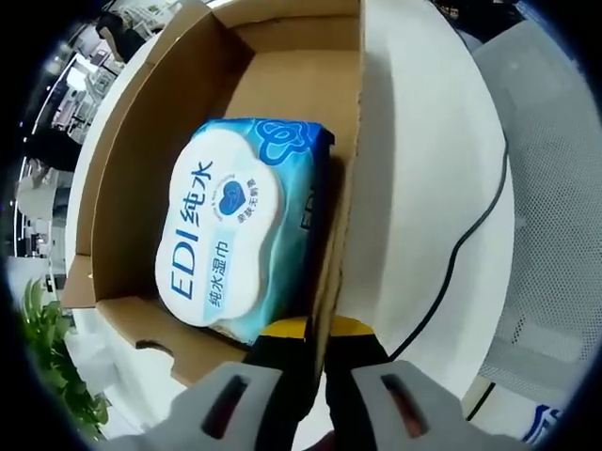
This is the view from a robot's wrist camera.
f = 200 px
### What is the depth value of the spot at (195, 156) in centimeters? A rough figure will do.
9

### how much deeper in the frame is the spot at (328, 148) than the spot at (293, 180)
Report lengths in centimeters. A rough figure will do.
2

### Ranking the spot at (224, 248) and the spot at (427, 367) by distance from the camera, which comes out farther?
spot at (427, 367)

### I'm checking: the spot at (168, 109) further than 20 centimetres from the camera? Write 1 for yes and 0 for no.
0

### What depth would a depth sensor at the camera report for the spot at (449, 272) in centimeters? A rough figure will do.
12

